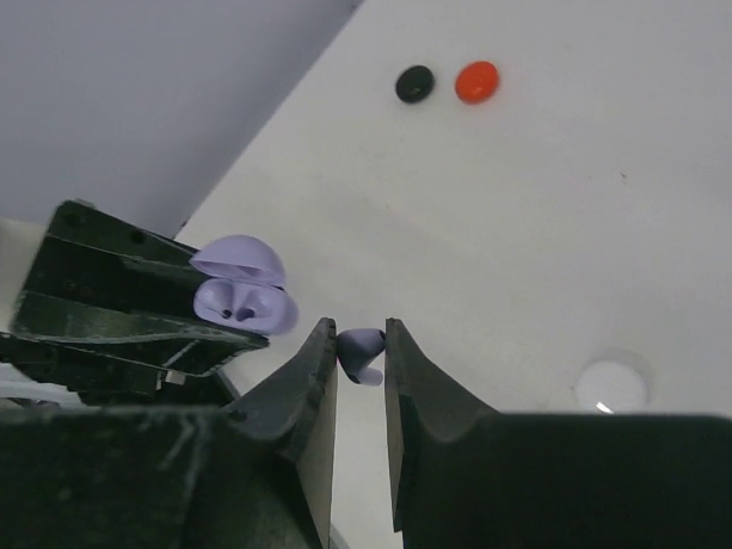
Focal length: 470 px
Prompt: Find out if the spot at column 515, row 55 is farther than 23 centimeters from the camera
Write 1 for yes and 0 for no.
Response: 1

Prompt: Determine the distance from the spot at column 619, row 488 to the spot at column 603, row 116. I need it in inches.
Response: about 19.3 inches

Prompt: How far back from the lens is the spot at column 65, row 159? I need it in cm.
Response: about 62.9 centimeters

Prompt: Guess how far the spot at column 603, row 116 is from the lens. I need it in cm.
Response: about 44.2 centimeters

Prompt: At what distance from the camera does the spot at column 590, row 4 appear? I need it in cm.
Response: about 49.8 centimeters

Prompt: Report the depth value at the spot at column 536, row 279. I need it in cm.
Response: about 41.3 centimeters

